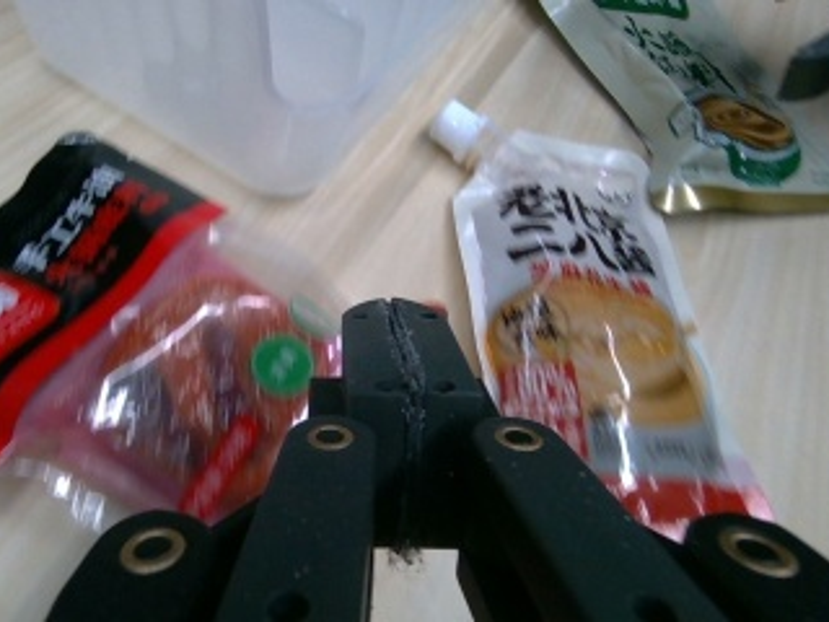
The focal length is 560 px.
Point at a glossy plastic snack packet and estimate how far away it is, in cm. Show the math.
Position in the image: (94, 353)
Edge pixels: (4, 471), (168, 179)
Apparent size = sqrt((168 - 4)^2 + (471 - 179)^2) = 335 px
Real size ≈ 9.4 cm
Depth = focal length * real size / apparent size = 560 * 9.4 / 335 = 15.7 cm
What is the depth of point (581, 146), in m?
0.24
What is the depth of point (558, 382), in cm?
17.0
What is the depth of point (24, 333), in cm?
14.6
